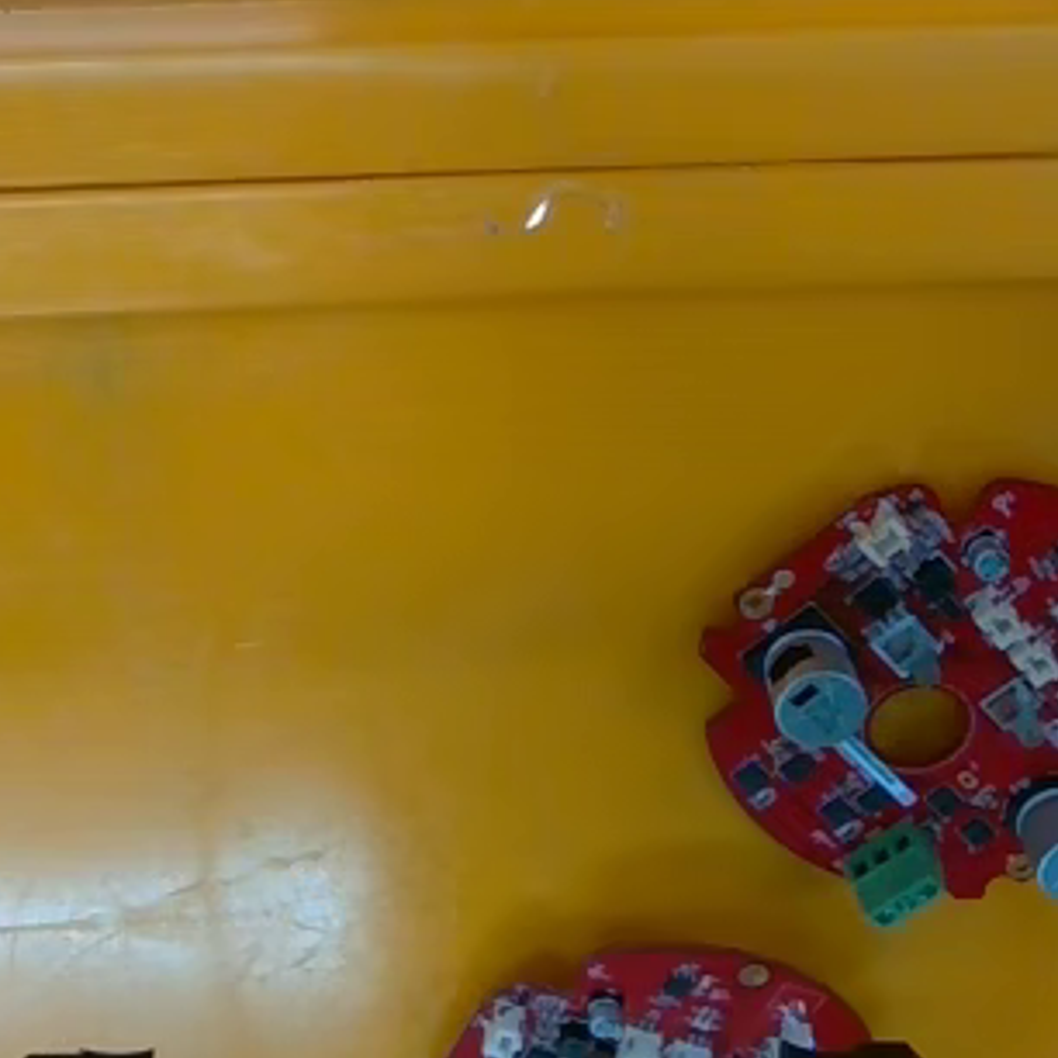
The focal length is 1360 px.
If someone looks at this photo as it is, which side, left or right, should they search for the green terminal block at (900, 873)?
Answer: right
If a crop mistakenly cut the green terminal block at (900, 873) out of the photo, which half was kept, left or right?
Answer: left
